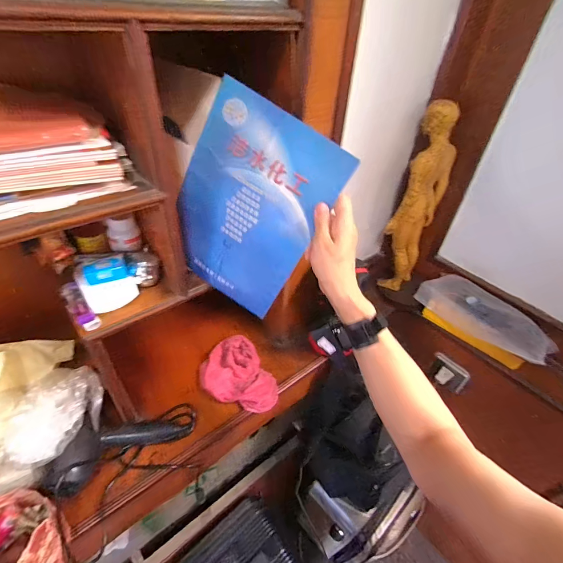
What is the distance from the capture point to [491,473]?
32.5 cm

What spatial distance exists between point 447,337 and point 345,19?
2.476 ft

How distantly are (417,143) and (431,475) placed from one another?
676 mm

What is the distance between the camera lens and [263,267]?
1.635 feet

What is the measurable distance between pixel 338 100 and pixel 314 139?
134 millimetres

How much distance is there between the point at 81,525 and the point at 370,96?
1028mm

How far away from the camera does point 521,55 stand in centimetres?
62.3

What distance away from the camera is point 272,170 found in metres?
0.447

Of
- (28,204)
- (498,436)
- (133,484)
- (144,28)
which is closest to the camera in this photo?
(144,28)

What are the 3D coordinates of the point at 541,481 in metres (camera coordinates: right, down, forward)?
(0.642, 0.494, 0.809)

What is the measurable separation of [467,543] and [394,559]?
1282 mm

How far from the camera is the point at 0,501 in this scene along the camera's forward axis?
0.466 meters

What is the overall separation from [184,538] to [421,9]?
1.336 m

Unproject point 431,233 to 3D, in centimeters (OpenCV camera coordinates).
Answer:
(42.7, -13.7, 93.1)

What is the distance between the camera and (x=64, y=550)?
1.535 ft

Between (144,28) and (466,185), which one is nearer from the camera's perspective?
(144,28)

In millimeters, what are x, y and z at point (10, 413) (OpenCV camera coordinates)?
(-446, 217, 538)

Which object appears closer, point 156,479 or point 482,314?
point 156,479

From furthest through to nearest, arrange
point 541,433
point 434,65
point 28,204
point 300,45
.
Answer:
1. point 541,433
2. point 434,65
3. point 300,45
4. point 28,204

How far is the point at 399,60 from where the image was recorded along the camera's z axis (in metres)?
0.705

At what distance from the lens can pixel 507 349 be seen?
2.344ft

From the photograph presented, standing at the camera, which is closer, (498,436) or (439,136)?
(439,136)

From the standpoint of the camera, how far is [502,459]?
87.1 cm
